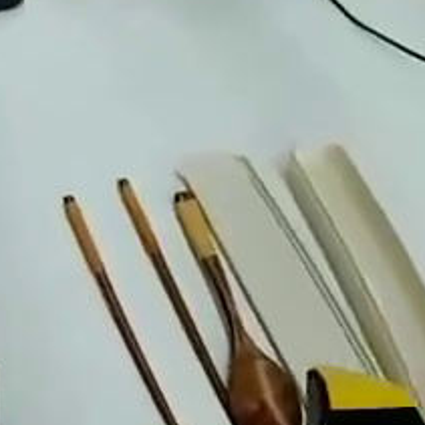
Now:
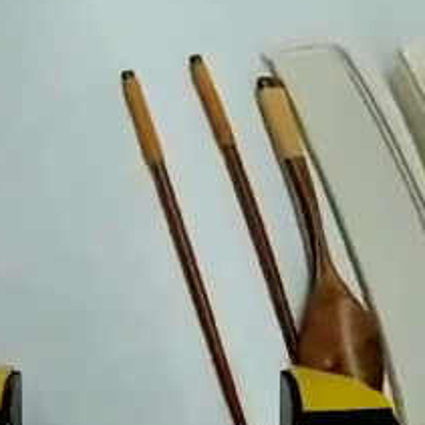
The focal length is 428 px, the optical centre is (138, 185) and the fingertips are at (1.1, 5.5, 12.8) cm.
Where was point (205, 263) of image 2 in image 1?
[147, 348]
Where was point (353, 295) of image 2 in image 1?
[267, 356]
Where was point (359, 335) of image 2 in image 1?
[276, 385]
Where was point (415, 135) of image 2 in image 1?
[310, 222]
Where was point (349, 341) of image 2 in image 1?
[268, 390]
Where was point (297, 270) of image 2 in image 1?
[220, 344]
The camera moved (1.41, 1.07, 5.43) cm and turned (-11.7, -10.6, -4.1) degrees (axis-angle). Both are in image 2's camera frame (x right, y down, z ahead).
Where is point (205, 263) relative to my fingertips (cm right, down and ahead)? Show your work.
In image 1: (147, 348)
Lens distortion: too large to triangulate
Depth ≈ 19.0 cm
Right of the camera = (x − centre x) × depth / focal length = (205 − 138) × 19.0 / 428 = 3.0 cm
Down from the camera = (y − centre y) × depth / focal length = (263 − 185) × 19.0 / 428 = 3.5 cm
Offset = (right, down, depth) − fingertips = (3.0, 3.5, 19.0) − (1.1, 5.5, 12.8) = (1.9, -2.0, 6.2) cm
Between the fingers? no
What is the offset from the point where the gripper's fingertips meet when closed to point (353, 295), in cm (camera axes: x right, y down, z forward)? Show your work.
In image 1: (267, 356)
Lens distortion: too large to triangulate
Depth ≈ 17.4 cm
Right of the camera ≈ 9.8 cm
Down from the camera ≈ 5.0 cm
Offset = (right, down, depth) − fingertips = (9.8, 5.0, 17.4) − (1.1, 5.5, 12.8) = (8.7, -0.5, 4.6) cm
Between the fingers? no
